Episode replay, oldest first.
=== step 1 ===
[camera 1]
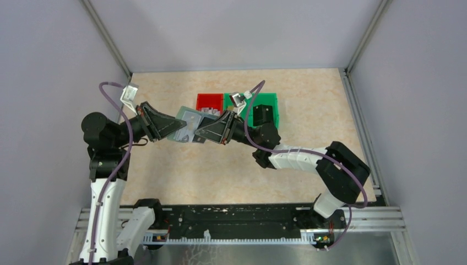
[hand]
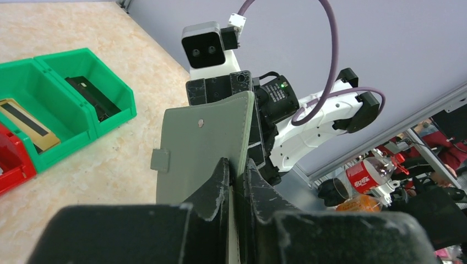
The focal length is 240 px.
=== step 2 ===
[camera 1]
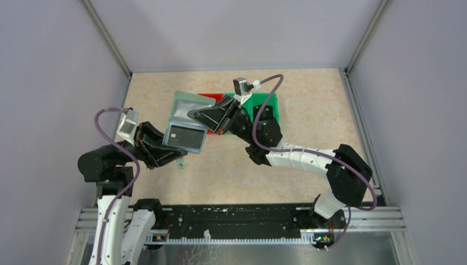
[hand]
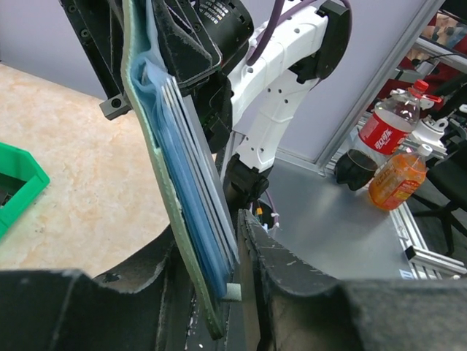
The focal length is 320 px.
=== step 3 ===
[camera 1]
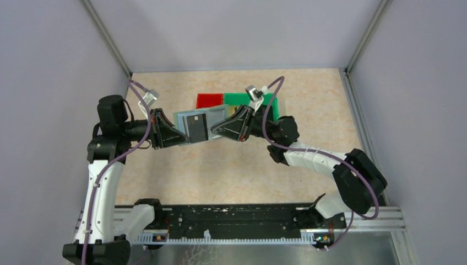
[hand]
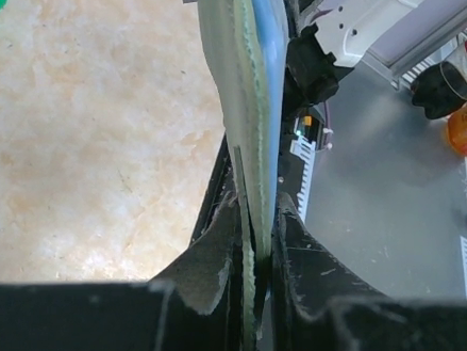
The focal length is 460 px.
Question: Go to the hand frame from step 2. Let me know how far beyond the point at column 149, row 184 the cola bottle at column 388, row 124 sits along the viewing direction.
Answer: About 124 millimetres.

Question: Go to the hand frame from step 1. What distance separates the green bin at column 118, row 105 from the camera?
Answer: 571 millimetres.

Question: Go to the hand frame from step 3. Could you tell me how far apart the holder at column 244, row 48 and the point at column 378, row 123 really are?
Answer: I get 798 millimetres.

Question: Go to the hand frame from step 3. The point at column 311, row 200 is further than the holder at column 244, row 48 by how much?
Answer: 575 millimetres.

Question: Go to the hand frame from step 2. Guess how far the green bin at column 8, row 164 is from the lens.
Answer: The depth is 534 millimetres.

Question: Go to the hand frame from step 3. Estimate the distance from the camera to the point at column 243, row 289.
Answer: Its depth is about 101 millimetres.

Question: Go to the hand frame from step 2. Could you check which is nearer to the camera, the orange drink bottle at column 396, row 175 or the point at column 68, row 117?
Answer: The point at column 68, row 117 is closest.

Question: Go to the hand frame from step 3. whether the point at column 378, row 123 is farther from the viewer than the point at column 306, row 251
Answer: yes

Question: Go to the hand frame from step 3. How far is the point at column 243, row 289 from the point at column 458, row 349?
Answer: I get 72 millimetres.

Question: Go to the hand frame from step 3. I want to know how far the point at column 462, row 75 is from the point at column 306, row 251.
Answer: That's roughly 946 millimetres.

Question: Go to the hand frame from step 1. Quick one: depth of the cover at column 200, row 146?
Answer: 166 millimetres, roughly.

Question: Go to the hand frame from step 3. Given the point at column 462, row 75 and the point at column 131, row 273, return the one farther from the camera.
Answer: The point at column 462, row 75 is further.

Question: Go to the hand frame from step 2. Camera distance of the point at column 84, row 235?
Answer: 538 millimetres.

